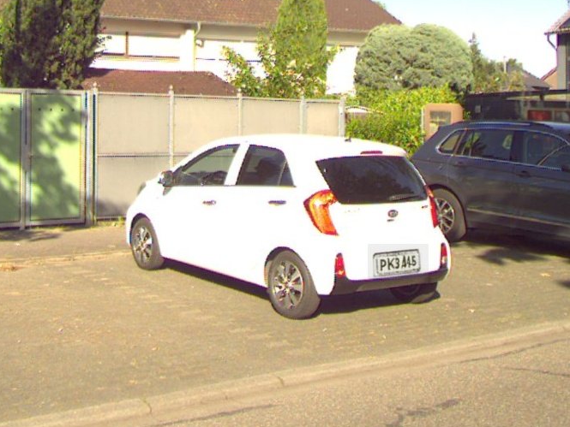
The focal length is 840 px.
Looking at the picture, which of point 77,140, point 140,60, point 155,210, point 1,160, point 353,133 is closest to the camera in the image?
point 155,210

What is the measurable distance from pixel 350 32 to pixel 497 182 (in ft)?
85.3

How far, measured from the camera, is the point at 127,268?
9708mm

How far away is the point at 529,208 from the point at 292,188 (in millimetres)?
4819

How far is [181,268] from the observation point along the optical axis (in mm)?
8498

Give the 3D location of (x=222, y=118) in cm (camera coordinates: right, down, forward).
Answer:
(-100, -144, 1345)

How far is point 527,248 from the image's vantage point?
12.3 metres

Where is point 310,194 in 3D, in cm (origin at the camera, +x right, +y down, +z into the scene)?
(19, -16, 722)

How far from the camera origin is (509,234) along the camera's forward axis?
11483mm

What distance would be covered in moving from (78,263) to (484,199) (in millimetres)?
5359

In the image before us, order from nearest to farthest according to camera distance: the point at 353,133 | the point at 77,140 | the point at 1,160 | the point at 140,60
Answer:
the point at 1,160 → the point at 77,140 → the point at 353,133 → the point at 140,60

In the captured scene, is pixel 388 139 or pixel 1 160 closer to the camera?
pixel 1 160

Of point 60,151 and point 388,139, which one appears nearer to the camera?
point 60,151

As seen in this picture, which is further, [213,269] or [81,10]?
[81,10]

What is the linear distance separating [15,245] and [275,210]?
14.7 feet

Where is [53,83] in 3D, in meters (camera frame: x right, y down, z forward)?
(-3.52, -1.88, 12.42)

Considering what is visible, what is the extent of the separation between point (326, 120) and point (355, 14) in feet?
76.5

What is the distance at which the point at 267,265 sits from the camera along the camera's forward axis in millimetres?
7597

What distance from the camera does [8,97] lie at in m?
10.9

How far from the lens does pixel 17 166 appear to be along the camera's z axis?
11.1 meters

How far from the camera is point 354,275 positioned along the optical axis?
717cm

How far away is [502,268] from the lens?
417 inches

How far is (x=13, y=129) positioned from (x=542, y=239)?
22.4ft
